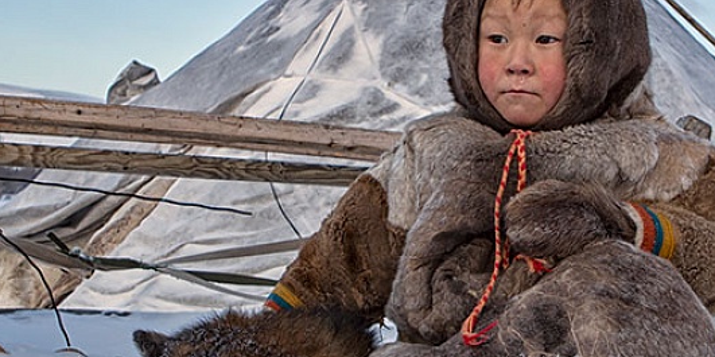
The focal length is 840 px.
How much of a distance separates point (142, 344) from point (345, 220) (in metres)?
0.62

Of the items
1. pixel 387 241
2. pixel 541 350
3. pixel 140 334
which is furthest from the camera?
pixel 387 241

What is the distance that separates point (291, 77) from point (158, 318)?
8.00 feet

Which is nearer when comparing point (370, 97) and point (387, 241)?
point (387, 241)

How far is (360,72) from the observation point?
21.4ft

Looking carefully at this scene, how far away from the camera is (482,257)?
174 cm

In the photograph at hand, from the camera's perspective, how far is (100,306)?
5.79m

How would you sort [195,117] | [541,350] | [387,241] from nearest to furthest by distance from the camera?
[541,350], [387,241], [195,117]

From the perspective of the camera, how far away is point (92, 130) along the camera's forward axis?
3.43 m

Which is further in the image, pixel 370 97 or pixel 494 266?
pixel 370 97

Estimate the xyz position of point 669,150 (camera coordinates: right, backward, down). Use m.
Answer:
(0.69, -1.80, -0.06)

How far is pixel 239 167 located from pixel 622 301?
8.96 ft

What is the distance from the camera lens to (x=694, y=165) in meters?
1.79

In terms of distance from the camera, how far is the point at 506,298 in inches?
62.5

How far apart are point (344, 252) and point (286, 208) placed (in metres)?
3.87

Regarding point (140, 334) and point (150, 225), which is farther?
point (150, 225)

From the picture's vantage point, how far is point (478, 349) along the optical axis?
4.77 ft

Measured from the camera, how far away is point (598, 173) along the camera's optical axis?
5.75ft

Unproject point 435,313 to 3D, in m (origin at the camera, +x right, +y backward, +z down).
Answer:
(0.16, -1.70, 0.27)

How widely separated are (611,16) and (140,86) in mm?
7309

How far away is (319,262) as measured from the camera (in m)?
2.10

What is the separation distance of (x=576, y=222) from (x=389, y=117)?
466cm

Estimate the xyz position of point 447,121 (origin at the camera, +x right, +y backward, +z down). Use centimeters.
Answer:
(22, -201, -14)
